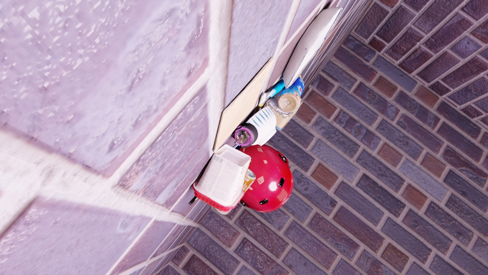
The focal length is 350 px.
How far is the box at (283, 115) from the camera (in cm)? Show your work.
Opposite edges: (301, 101), (276, 129)
Actual size ≈ 11.7 cm
Size in pixels = √((301 - 276)² + (129 - 101)²) = 38 px
Distance from the camera = focal length × actual size / size in pixels = 350 × 11.7 / 38 = 107.8 cm
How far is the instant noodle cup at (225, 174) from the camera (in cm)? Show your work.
Opposite edges: (243, 152), (209, 204)
Actual size ≈ 15.0 cm
Size in pixels = √((243 - 209)² + (204 - 152)²) = 62 px
Distance from the camera = focal length × actual size / size in pixels = 350 × 15.0 / 62 = 84.7 cm
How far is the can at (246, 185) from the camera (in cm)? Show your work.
Opposite edges: (254, 173), (218, 213)
Actual size ≈ 15.8 cm
Size in pixels = √((254 - 218)² + (213 - 173)²) = 54 px
Distance from the camera = focal length × actual size / size in pixels = 350 × 15.8 / 54 = 102.4 cm
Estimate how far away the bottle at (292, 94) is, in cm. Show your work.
Opposite edges: (277, 105), (304, 82)
Actual size ≈ 10.8 cm
Size in pixels = √((304 - 277)² + (105 - 82)²) = 35 px
Distance from the camera = focal length × actual size / size in pixels = 350 × 10.8 / 35 = 108.0 cm
